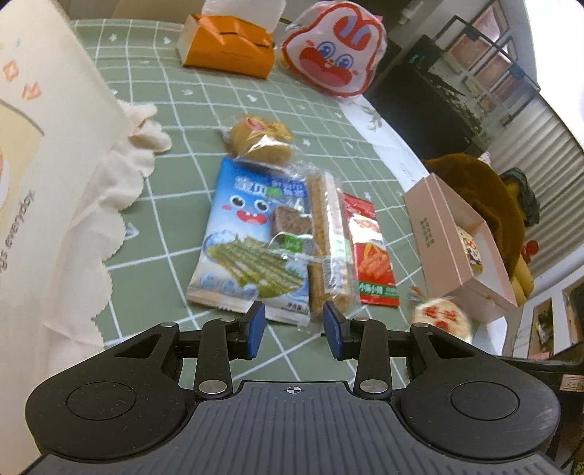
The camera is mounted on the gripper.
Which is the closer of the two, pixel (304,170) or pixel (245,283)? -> pixel (245,283)
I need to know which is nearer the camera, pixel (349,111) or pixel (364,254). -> pixel (364,254)
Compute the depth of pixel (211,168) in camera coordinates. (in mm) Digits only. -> 246
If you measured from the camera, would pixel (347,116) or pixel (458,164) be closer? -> pixel (347,116)
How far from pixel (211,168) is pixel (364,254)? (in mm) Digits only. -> 176
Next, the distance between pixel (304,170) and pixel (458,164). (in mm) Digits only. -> 752
